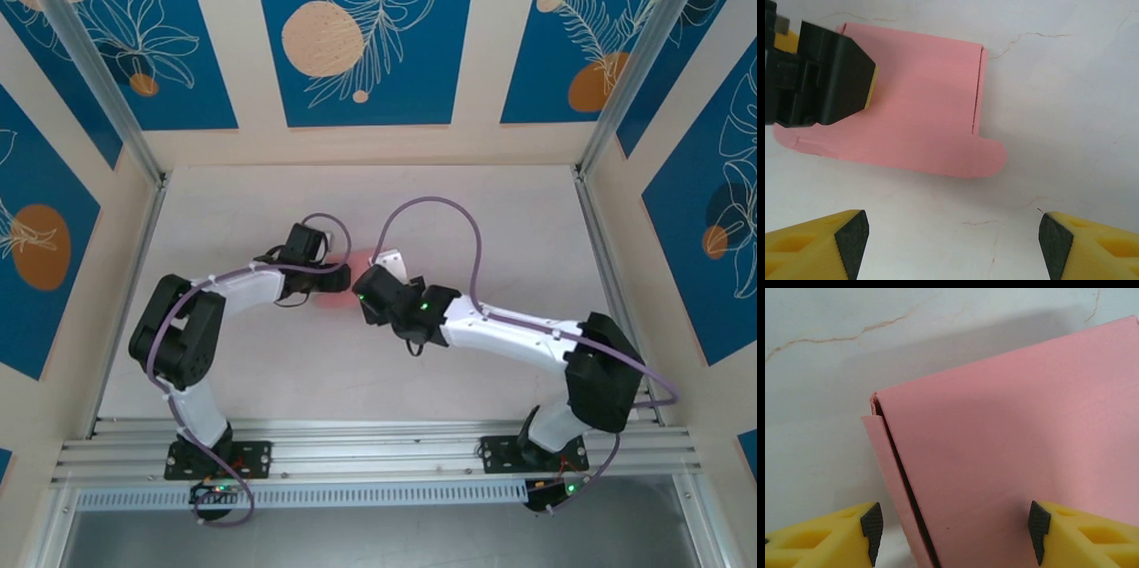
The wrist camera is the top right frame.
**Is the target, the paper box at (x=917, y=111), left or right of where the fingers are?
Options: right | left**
left

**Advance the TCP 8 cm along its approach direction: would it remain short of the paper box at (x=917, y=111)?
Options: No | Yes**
Yes

